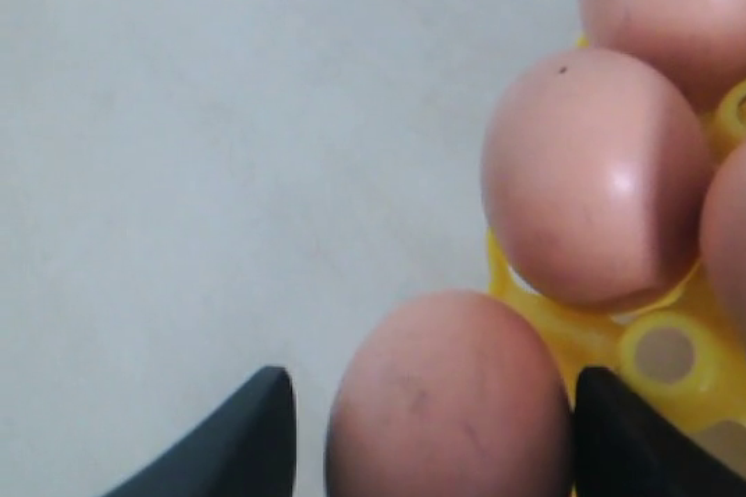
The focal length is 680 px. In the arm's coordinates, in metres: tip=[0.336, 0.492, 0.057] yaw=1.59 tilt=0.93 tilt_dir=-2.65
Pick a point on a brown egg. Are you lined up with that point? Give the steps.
Brown egg: at (451, 475)
Spot straight below the gripper: (439, 415)
Error right in the picture ~ 0.012 m
Error up in the picture ~ -0.012 m
Picture right, in the arm's axes = (cos(yaw), sin(yaw)) = (cos(1.59), sin(1.59)) = (-0.019, 1.000)
Picture up, in the arm's axes = (-sin(yaw), cos(yaw)) = (-1.000, -0.019)
Move = error right * picture right + error up * picture up = 0.012 * (-0.019, 1.000) + (-0.012) * (-1.000, -0.019) = (0.012, 0.012) m
New position = tip + move = (0.336, 0.492) + (0.012, 0.012) = (0.348, 0.504) m
Length of the move = sqrt(0.012**2 + 0.012**2) = 0.017 m
Lined up (within 0.02 m)? 0.017 < 0.02, so yes
